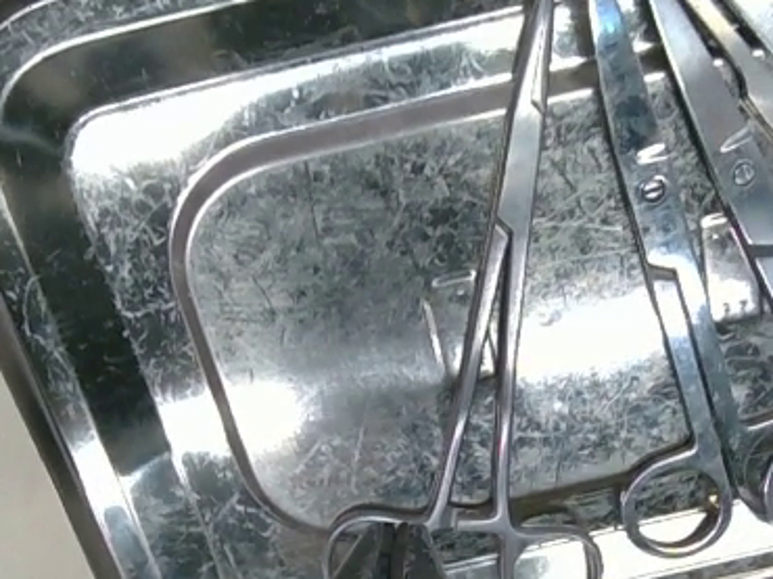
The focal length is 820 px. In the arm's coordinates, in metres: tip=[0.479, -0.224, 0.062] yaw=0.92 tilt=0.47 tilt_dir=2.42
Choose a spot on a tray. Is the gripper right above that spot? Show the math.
Tray: pixel (205, 159)
Going straight down, the gripper lands at: (399, 437)
Gap right in the picture ≈ -0.038 m
Gap up in the picture ≈ 0.060 m
Picture right, in the arm's axes = (cos(yaw), sin(yaw)) = (cos(0.92), sin(0.92)) = (0.606, 0.796)
Picture up, in the arm's axes = (-sin(yaw), cos(yaw)) = (-0.796, 0.606)
Move = gap right · picture right + gap up · picture up = -0.038 · (0.606, 0.796) + 0.060 · (-0.796, 0.606) = (-0.071, 0.006) m
Goal = tip + move = (0.479, -0.224) + (-0.071, 0.006) = (0.408, -0.218) m
Distance to move = √((-0.071)² + 0.006²) = 0.071 m
Lined up (within 0.02 m)? 0.071 ≥ 0.02, so no
